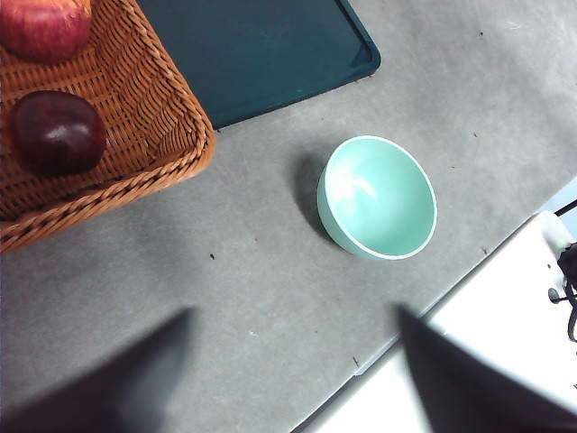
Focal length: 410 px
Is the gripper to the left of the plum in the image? No
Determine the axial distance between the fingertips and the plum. Approximately 16.1 cm
